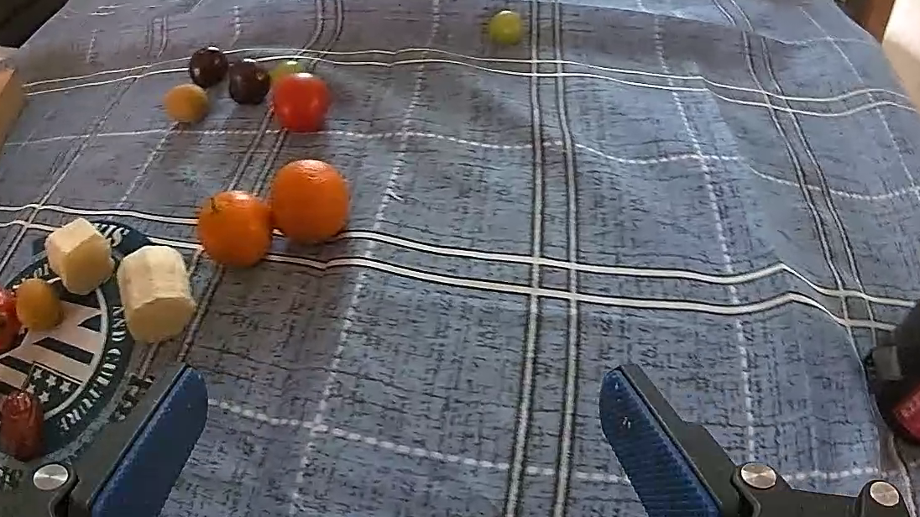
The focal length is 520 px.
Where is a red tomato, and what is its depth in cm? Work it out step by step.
Position in the image: (300, 98)
Edges: (271, 102), (330, 102)
Size in the image = 330 − 271 = 59 px
Physical size ≈ 3.3 cm
Distance from the camera = focal length × physical size / size in the image = 520 × 3.3 / 59 = 29.1 cm
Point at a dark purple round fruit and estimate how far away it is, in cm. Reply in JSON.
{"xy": [207, 68], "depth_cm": 32.5}
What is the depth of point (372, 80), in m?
0.310
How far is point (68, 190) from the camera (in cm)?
28.2
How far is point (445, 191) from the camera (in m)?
0.243
